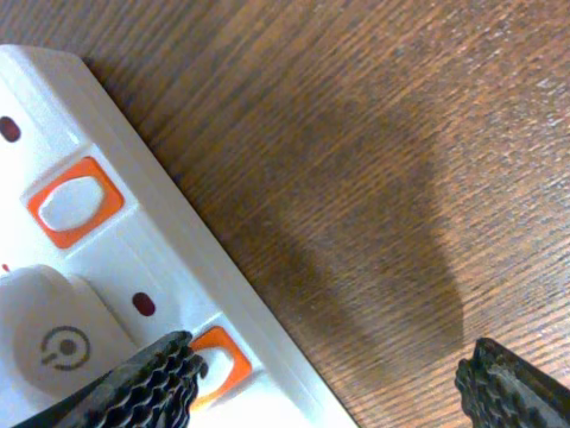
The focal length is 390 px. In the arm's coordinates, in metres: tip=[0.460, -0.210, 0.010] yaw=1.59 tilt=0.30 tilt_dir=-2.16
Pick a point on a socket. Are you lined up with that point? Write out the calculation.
Socket: at (153, 255)
Where the gripper would land: (349, 316)
Gap right in the picture ≈ -0.047 m
Gap up in the picture ≈ 0.022 m
Picture right, in the arm's axes = (cos(yaw), sin(yaw)) = (cos(1.59), sin(1.59)) = (-0.019, 1.000)
Picture up, in the arm's axes = (-sin(yaw), cos(yaw)) = (-1.000, -0.019)
Move = gap right · picture right + gap up · picture up = -0.047 · (-0.019, 1.000) + 0.022 · (-1.000, -0.019) = (-0.021, -0.047) m
New position = tip + move = (0.460, -0.210) + (-0.021, -0.047) = (0.439, -0.257) m
Length of the move = √((-0.021)² + (-0.047)²) = 0.051 m
Lined up (within 0.02 m)? 0.051 ≥ 0.02, so no
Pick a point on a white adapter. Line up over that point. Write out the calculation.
White adapter: at (46, 346)
Where the gripper would land: (349, 316)
Gap right in the picture ≈ -0.052 m
Gap up in the picture ≈ 0.012 m (as if seen from straight overhead; perspective puts the point's pixel below the landing spot)
Picture right, in the arm's axes = (cos(yaw), sin(yaw)) = (cos(1.59), sin(1.59)) = (-0.019, 1.000)
Picture up, in the arm's axes = (-sin(yaw), cos(yaw)) = (-1.000, -0.019)
Move = gap right · picture right + gap up · picture up = -0.052 · (-0.019, 1.000) + 0.012 · (-1.000, -0.019) = (-0.011, -0.052) m
New position = tip + move = (0.460, -0.210) + (-0.011, -0.052) = (0.449, -0.262) m
Length of the move = √((-0.011)² + (-0.052)²) = 0.053 m
Lined up before moving (within 0.02 m)? 0.053 ≥ 0.02, so no
